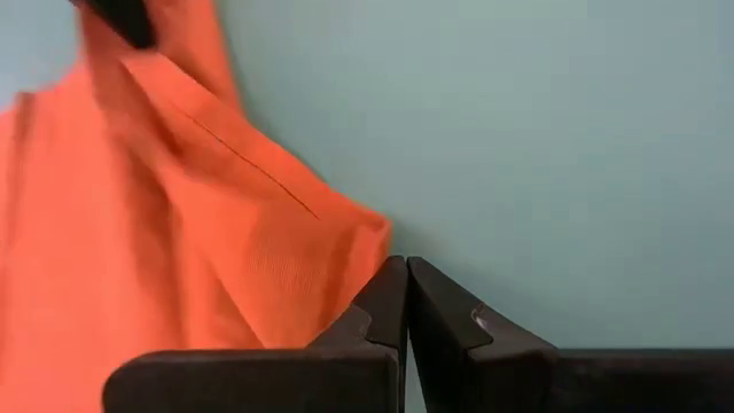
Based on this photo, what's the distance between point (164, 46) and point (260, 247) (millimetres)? 123 mm
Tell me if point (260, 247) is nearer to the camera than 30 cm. Yes
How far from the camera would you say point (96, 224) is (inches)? 7.0 in
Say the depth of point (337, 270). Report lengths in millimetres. 129 mm
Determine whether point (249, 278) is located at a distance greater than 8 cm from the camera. Yes
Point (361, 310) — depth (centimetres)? 7.2 cm
